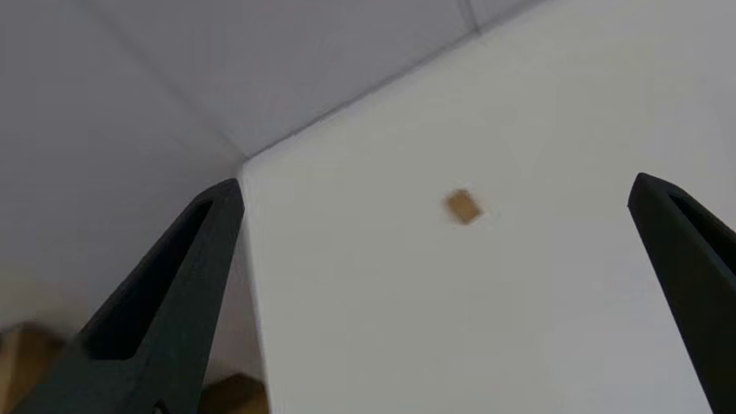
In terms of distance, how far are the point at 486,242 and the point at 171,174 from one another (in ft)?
1.695

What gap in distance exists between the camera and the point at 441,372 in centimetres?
50.8

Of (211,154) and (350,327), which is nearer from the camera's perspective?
(350,327)

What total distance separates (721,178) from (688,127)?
73 mm

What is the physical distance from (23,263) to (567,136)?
0.888 m

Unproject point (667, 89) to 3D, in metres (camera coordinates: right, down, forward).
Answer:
(0.342, -0.135, 0.572)

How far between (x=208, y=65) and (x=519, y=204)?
44.1 cm

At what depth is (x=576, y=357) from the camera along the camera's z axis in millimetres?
460

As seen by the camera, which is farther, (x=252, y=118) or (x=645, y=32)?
(x=252, y=118)

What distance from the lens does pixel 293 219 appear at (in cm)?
71.2

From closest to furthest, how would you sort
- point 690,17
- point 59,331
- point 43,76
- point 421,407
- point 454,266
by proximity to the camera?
point 421,407
point 454,266
point 690,17
point 43,76
point 59,331

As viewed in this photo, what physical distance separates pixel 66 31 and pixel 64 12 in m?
0.023

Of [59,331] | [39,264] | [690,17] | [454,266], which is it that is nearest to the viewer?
[454,266]

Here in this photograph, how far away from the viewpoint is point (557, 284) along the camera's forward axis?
50.6 cm

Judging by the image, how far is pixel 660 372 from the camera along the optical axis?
424 millimetres

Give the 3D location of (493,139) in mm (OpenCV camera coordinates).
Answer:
(157, -83, 640)

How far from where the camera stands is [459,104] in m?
0.699

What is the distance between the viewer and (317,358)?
57.9cm

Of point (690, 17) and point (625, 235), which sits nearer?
point (625, 235)

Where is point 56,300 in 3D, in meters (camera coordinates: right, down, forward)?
(-0.607, 0.185, 1.052)

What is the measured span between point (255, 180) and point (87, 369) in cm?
73.2

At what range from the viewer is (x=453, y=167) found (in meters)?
0.643

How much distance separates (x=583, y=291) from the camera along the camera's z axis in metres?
0.490
